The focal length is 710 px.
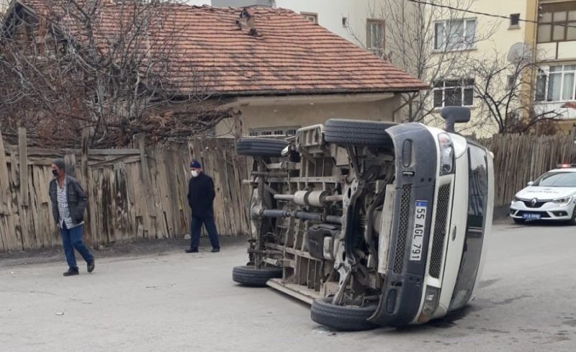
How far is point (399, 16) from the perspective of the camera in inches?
1341

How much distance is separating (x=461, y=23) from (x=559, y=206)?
15468mm

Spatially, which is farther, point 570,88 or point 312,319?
point 570,88

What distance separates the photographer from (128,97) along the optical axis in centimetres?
1473

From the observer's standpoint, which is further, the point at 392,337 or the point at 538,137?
the point at 538,137

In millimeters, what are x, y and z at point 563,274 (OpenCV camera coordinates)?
(4069, 1458, 10445)

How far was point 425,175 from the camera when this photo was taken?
6.51 metres

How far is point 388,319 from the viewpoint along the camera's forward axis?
6.75 m

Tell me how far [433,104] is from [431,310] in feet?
91.0

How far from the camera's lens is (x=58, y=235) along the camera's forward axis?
13.1 meters

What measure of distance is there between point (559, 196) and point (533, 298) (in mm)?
10705

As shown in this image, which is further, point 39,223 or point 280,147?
point 39,223

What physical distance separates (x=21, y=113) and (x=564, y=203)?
1344 cm

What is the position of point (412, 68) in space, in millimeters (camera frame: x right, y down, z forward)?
(5036, -4325, 28500)

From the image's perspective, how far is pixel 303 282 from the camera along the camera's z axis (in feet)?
29.2

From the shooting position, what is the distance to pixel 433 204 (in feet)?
21.4

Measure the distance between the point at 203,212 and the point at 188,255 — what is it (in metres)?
0.86

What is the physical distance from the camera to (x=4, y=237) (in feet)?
41.2

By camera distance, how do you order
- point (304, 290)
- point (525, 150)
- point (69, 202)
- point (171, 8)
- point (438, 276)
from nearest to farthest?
point (438, 276) → point (304, 290) → point (69, 202) → point (171, 8) → point (525, 150)

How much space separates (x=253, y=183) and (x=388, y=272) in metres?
3.60

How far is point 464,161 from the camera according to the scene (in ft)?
22.3

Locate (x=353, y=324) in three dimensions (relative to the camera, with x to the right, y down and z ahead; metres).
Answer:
(0.65, 1.46, 6.97)

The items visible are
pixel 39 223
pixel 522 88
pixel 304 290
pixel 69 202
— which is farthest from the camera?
pixel 522 88
